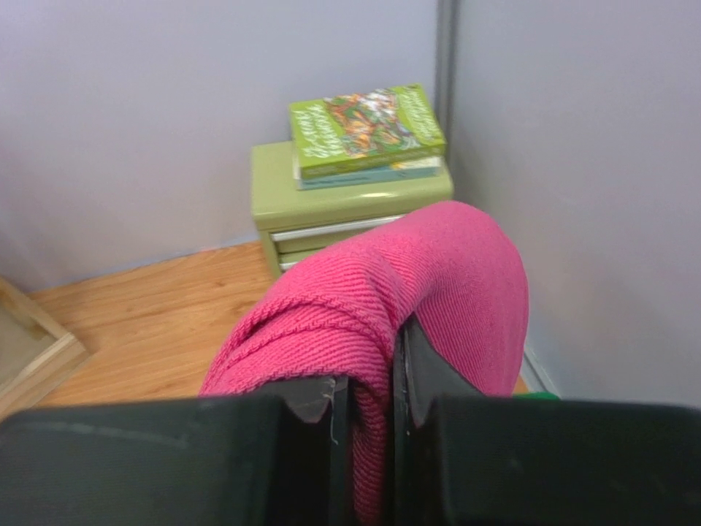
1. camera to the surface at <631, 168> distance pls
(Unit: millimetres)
398mm
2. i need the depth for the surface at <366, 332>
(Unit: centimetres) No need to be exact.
10cm
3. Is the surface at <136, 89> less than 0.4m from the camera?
no
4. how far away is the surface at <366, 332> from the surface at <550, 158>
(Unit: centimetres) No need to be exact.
50cm
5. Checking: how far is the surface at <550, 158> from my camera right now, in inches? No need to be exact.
20in
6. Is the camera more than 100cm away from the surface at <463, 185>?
no
